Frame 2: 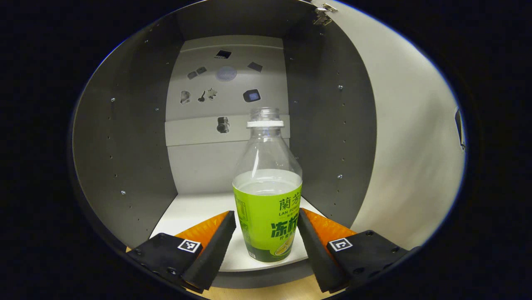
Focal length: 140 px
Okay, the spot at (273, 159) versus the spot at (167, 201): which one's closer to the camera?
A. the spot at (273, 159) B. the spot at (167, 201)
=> A
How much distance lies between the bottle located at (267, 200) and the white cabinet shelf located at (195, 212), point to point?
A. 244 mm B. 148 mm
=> A
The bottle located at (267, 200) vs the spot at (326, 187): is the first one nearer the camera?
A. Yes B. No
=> A
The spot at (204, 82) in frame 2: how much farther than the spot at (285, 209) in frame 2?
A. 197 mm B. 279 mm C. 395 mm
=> A
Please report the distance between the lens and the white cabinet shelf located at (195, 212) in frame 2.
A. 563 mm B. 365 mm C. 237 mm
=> C
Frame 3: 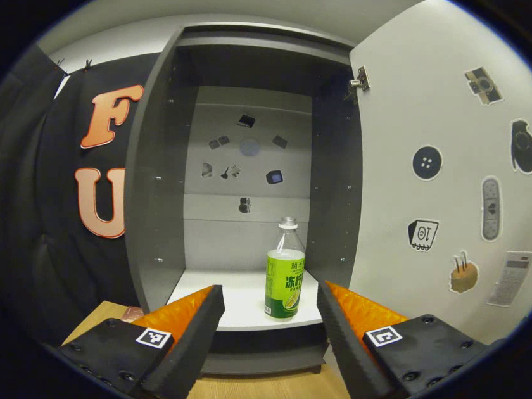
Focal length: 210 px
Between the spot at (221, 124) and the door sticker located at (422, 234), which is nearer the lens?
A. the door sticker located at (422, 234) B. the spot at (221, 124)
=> A
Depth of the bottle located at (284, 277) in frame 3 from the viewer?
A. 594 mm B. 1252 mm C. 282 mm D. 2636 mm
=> C
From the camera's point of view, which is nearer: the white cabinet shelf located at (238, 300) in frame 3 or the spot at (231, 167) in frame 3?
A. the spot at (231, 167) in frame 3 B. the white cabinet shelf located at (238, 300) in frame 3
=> B
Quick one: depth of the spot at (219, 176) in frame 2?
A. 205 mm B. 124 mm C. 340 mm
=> C
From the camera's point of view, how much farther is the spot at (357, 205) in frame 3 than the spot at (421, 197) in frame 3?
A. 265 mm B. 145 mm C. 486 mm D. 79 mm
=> B
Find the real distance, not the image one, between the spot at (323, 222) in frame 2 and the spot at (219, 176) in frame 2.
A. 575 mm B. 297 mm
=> B
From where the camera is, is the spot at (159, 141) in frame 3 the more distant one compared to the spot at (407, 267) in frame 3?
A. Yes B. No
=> A
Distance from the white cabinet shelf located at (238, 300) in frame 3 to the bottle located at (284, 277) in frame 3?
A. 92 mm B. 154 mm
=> B
